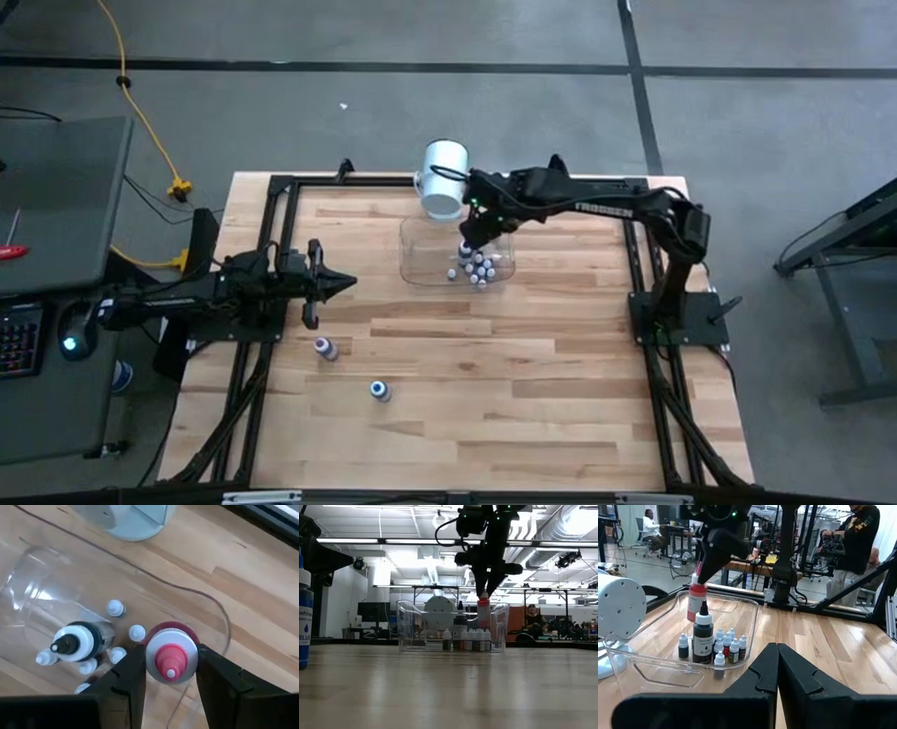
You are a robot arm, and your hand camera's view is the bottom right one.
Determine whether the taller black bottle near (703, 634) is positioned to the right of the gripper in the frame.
no

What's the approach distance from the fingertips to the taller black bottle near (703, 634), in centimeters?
23.6

